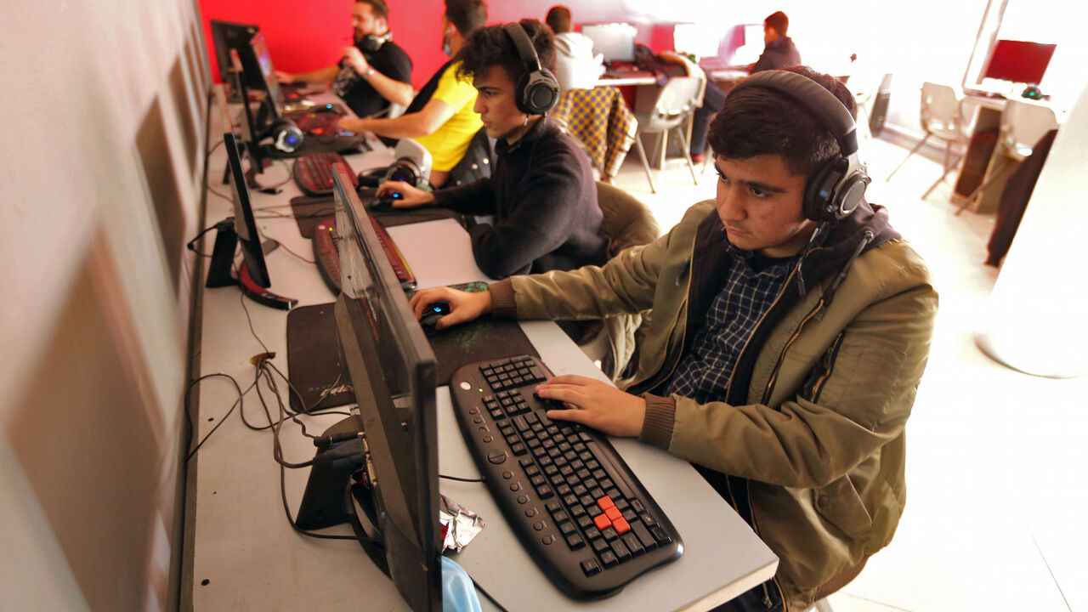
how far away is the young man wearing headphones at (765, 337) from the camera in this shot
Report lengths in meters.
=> Roughly 1.133 meters from the viewpoint.
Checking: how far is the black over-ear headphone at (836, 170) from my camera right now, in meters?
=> That's 0.981 meters.
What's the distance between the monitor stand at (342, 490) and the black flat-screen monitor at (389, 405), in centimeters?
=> 26.5 centimeters or so.
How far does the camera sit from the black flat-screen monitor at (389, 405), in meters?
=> Around 0.716 meters.
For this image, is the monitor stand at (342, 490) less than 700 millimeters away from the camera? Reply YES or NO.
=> NO
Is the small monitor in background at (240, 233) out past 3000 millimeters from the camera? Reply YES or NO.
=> NO
